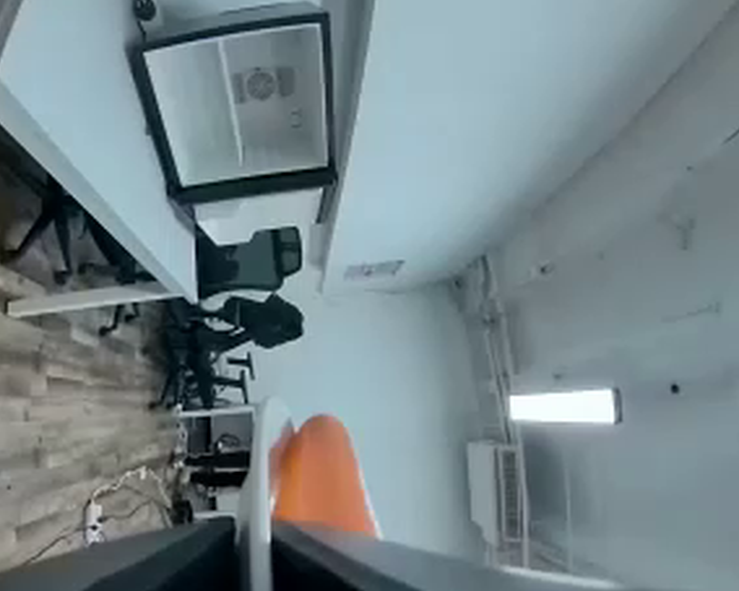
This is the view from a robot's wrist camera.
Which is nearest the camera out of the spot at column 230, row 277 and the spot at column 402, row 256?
the spot at column 230, row 277

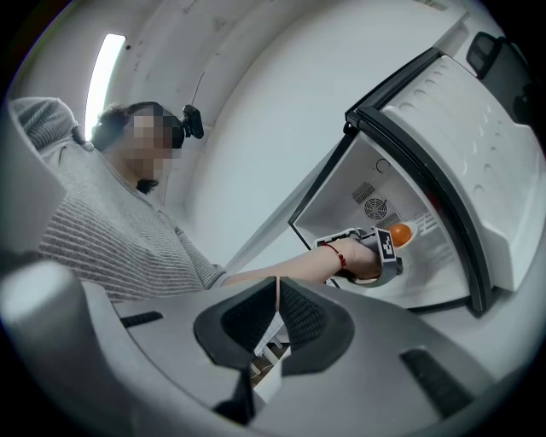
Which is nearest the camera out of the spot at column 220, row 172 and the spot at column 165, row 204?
the spot at column 220, row 172

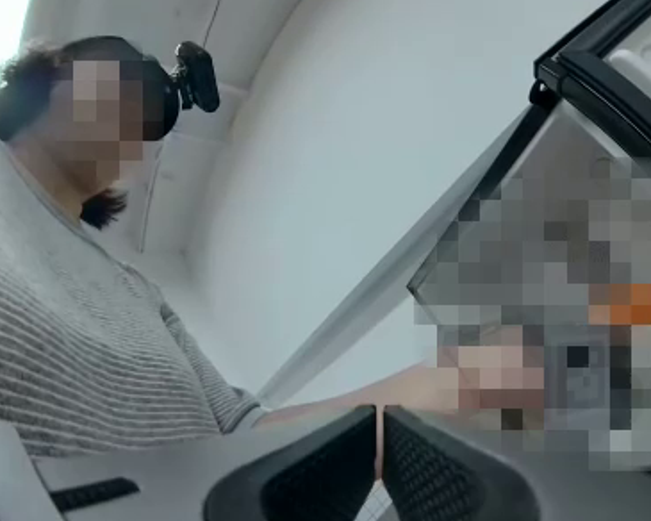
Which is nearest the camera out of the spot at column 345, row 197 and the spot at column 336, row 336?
the spot at column 345, row 197

